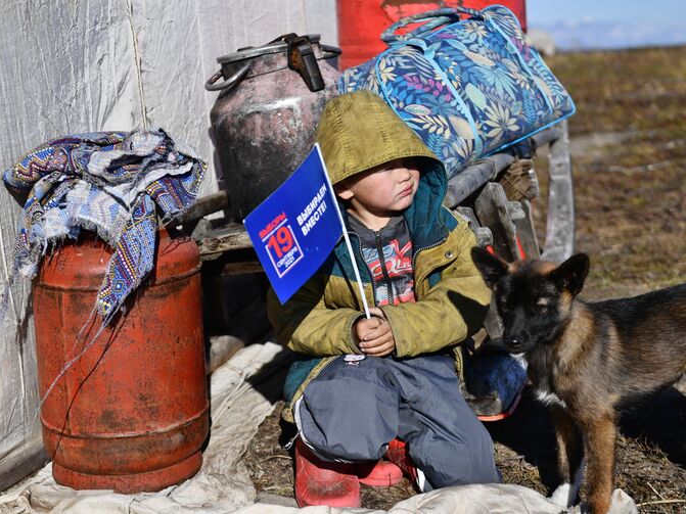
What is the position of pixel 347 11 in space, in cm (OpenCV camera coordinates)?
(3, -170, 602)

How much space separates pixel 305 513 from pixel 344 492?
0.29 metres

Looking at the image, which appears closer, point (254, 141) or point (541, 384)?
point (541, 384)

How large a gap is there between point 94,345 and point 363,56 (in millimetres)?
3140

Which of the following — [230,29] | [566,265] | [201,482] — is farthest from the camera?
[230,29]

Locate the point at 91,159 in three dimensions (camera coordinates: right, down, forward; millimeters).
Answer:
(-1037, -401, 3599)

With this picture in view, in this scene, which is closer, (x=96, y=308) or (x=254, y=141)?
(x=96, y=308)

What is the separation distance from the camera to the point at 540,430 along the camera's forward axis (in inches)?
174

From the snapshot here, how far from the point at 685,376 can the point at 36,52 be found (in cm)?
322

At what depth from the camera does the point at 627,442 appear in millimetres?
4172

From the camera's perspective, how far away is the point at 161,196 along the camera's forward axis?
367 cm

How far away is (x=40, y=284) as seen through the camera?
146 inches

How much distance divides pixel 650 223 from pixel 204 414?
18.9 ft

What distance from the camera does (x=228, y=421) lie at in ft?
15.3

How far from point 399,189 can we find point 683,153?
9287 millimetres

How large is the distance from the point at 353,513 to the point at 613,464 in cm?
109

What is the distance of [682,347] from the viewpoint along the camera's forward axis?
3.65 meters

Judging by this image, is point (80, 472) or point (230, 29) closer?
point (80, 472)

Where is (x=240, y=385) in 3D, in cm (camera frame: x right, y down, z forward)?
(-60, 76, 511)

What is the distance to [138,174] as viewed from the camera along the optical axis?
367 cm

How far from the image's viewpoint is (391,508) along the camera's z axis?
11.9 ft

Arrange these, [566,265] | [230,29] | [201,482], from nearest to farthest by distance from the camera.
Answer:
[566,265] → [201,482] → [230,29]

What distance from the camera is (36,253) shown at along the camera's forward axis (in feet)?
11.8
